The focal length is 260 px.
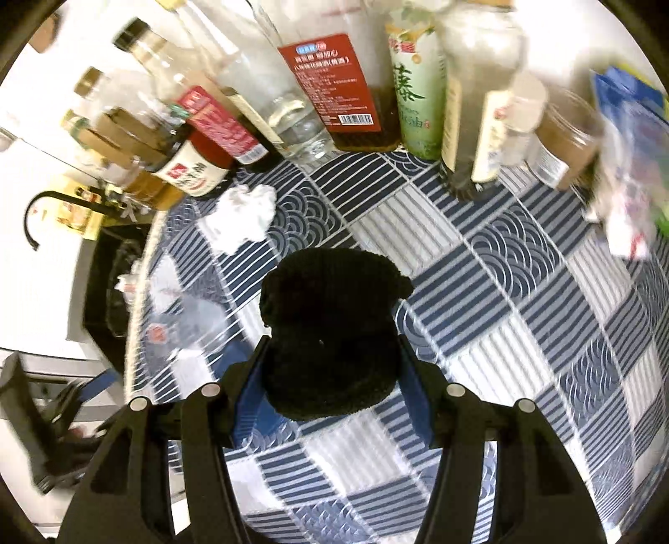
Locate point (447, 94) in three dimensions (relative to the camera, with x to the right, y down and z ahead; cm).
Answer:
(7.5, -11.8, 12.2)

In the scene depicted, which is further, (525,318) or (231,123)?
(231,123)

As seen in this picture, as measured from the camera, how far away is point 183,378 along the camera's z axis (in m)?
0.277

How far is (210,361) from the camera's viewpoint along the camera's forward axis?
10.42 inches

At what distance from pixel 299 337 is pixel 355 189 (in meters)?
0.192

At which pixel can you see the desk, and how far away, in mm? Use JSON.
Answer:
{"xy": [523, 301], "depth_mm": 168}

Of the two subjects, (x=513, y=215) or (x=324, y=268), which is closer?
(x=324, y=268)

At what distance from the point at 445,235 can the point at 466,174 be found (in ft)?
0.188

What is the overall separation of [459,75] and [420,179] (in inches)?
5.03

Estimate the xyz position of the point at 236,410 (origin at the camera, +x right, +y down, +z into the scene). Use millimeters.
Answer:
(-29, 40, 67)

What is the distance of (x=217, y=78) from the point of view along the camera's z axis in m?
0.151

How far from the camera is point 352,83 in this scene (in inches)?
6.17

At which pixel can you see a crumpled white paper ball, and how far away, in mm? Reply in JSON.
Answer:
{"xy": [245, 216], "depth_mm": 242}

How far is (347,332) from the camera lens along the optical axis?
88mm

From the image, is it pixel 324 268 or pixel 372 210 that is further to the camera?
pixel 372 210

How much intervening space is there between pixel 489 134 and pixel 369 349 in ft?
0.481

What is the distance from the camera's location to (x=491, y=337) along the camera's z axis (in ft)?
0.569

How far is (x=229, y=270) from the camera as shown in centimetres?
28.0

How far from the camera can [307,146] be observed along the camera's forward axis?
24.5cm

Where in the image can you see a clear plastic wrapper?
[184, 318]
